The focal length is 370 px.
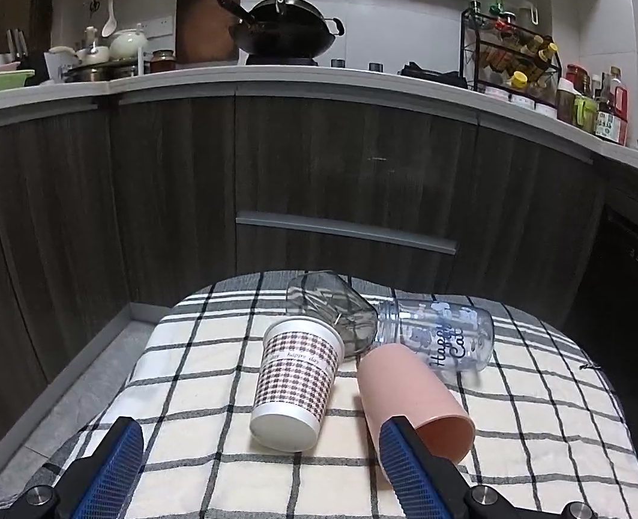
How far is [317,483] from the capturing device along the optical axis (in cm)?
22.9

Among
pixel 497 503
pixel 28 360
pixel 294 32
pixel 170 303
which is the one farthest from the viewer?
pixel 170 303

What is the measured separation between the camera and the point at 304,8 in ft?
2.864

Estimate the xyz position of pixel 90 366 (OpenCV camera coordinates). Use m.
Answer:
(-0.688, 0.307, 0.925)

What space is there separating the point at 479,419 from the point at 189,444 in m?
0.265

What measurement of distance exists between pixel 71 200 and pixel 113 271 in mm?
301

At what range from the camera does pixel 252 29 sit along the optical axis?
2.957 ft

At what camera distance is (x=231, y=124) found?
867 mm

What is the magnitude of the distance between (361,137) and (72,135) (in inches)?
27.92

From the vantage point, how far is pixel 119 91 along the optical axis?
2.714 ft

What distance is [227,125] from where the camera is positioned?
0.868m

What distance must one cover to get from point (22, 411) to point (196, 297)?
2.108 feet

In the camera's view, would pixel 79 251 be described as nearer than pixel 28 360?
No

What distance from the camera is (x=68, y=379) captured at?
805 mm

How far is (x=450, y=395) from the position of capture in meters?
0.242

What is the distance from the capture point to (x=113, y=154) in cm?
91.7

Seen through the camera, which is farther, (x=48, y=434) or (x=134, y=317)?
(x=134, y=317)

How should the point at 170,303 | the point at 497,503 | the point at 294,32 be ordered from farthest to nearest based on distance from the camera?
the point at 170,303, the point at 294,32, the point at 497,503

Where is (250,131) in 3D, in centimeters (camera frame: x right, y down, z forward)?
(-15.9, -32.2, 87.0)

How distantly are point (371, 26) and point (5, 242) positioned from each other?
136.2 centimetres

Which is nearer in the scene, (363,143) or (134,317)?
(363,143)

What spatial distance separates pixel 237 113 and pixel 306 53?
374 mm

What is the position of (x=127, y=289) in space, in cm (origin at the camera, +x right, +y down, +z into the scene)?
(-62.8, 8.5, 109.7)
